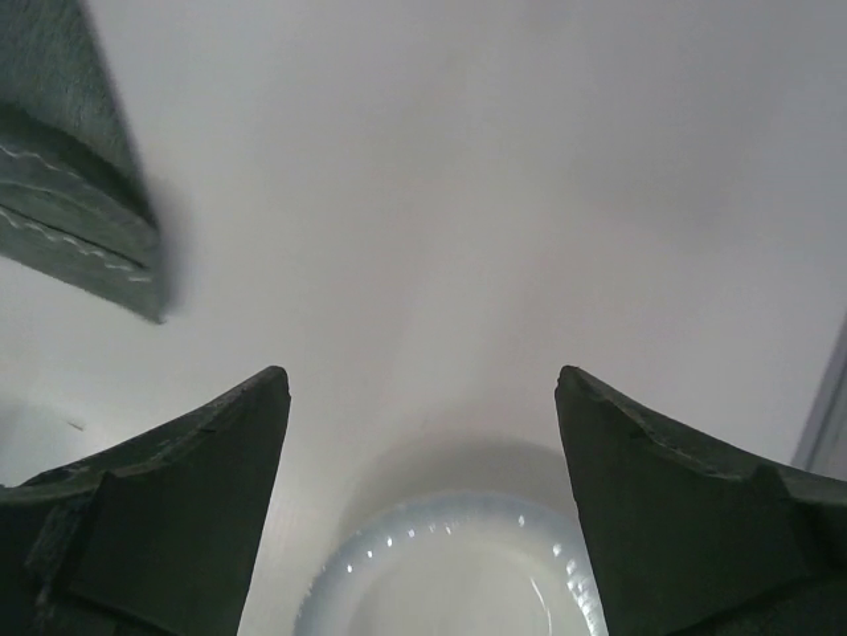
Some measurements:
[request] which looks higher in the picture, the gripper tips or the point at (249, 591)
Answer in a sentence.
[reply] In the picture, the gripper tips appear higher than the point at (249, 591).
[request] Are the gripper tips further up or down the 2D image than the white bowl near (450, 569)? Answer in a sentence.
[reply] The gripper tips are further up in the 2D image.
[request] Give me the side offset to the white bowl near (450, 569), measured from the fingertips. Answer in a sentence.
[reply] To line the gripper up with the white bowl near (450, 569), it needs to move 0.016 m to the right.
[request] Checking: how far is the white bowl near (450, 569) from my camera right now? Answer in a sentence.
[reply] From where the picture was taken, the white bowl near (450, 569) is about 0.323 m away.
